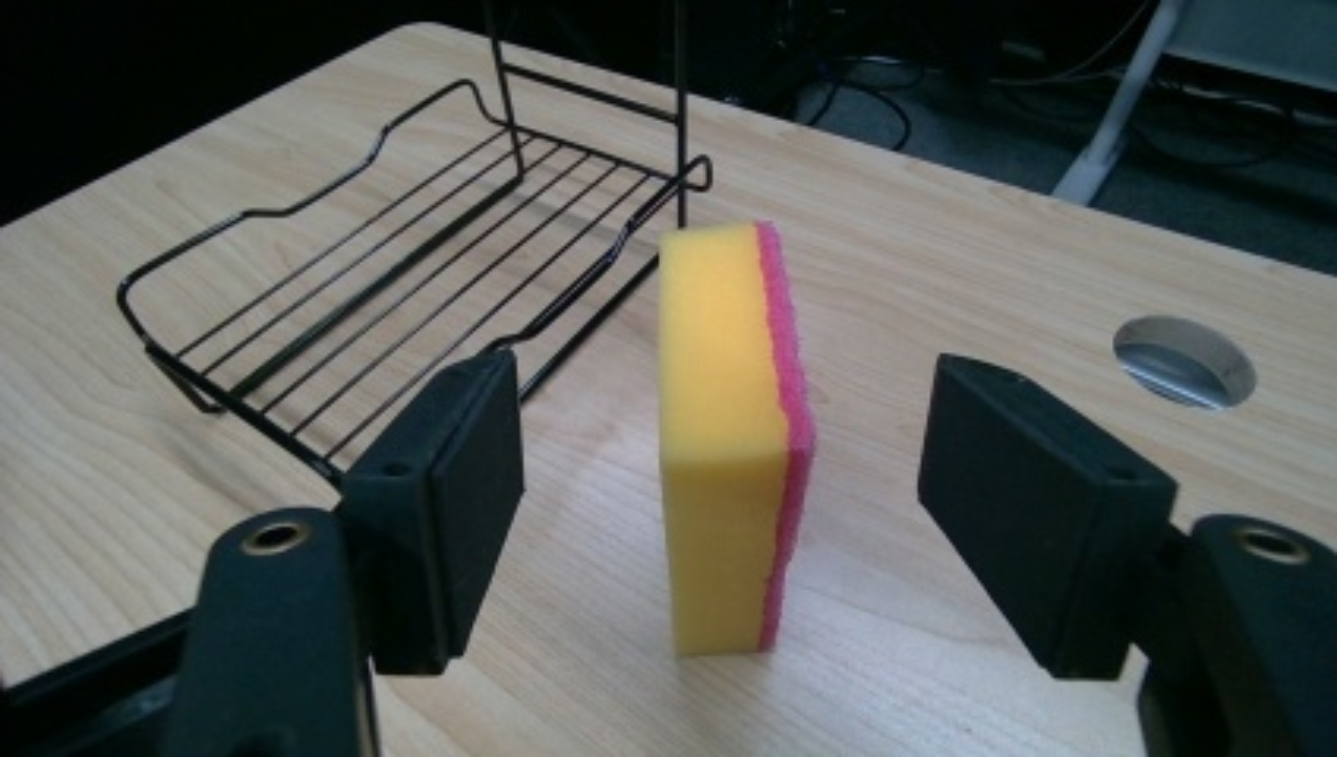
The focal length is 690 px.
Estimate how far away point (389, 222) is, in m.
0.365
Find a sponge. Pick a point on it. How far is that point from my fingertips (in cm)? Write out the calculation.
Where the fingertips would meet: at (721, 418), depth ≈ 11.2 cm
Sponge: at (736, 417), depth ≈ 13.0 cm
Forward = object depth − fingertip depth = 13.0 − 11.2 = 1.8 cm
Right of the fingertips ≈ 0.4 cm
Down from the fingertips ≈ 0.1 cm
Distance = √(forward² + right² + down²) = √(1.8² + 0.4² + 0.1²) = 1.8 cm
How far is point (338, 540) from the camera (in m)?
0.066
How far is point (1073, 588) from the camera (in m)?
0.073
